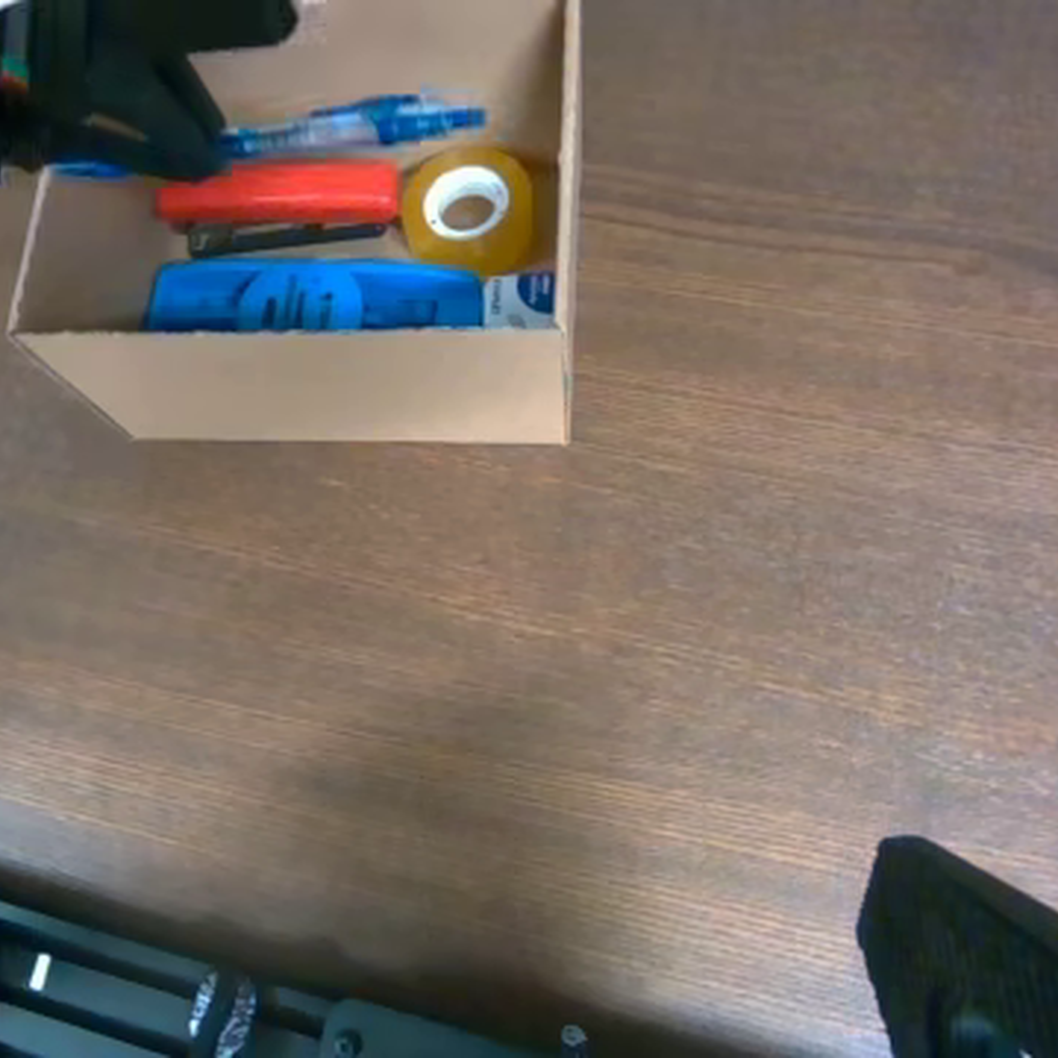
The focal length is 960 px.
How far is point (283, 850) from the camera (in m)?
0.366
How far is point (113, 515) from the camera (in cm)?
41.6
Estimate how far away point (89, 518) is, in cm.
41.8
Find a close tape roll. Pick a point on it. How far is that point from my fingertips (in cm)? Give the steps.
Where the fingertips would meet: at (409, 875), depth: about 9.5 cm
Close tape roll: at (483, 245), depth: about 40.3 cm
Ahead = object depth - fingertip depth = 40.3 - 9.5 = 30.8 cm
Right of the fingertips: about 3.1 cm
Down from the fingertips: about -15.3 cm
Distance = sqrt(ahead^2 + right^2 + down^2) = sqrt(30.8^2 + 3.1^2 + (-15.3)^2) = 34.5 cm
